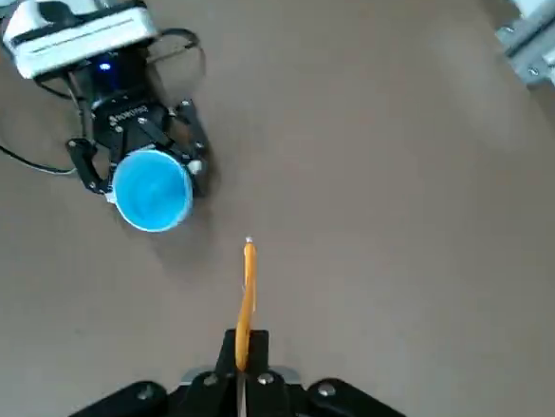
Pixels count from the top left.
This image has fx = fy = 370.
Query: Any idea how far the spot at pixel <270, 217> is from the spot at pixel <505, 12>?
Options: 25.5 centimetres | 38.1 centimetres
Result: 38.1 centimetres
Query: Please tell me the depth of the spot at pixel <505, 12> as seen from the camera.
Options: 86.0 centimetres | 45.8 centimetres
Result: 45.8 centimetres
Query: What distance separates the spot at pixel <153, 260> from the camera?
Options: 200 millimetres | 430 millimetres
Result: 430 millimetres
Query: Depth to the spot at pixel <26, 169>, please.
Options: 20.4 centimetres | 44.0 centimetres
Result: 44.0 centimetres
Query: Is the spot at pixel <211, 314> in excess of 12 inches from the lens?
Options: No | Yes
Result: Yes
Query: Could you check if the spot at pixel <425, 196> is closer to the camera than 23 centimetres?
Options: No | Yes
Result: No
